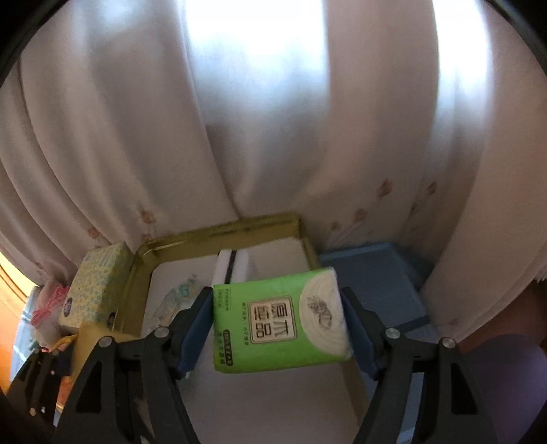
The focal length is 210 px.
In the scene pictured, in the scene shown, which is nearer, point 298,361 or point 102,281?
point 298,361

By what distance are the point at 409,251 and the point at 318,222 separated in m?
0.15

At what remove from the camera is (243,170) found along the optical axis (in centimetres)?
17.1

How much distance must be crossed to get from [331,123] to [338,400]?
219 mm

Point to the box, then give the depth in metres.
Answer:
(218,235), 0.231 metres

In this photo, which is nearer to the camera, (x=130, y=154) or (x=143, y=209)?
(x=130, y=154)

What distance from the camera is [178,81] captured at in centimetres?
10.3

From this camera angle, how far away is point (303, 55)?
0.10 metres

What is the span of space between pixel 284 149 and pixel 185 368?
0.16m

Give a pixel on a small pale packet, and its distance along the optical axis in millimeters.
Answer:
[178, 297], 182 millimeters

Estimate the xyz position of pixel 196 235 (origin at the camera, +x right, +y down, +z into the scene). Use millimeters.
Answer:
(-90, 1, 225)

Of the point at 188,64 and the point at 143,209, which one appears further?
the point at 143,209

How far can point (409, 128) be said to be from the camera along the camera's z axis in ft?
0.42

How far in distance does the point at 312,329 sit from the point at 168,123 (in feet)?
0.53

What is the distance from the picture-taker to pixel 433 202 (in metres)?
0.20

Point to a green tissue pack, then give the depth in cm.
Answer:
(280, 317), 9.3 cm

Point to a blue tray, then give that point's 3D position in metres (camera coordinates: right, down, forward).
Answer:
(376,279), at (0.111, 0.050, 0.211)

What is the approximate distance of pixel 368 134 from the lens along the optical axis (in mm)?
137

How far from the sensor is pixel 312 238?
9.39 inches

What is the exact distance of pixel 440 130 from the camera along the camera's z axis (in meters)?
0.13

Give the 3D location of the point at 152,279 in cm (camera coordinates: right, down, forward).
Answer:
(-15.8, 5.7, 23.3)
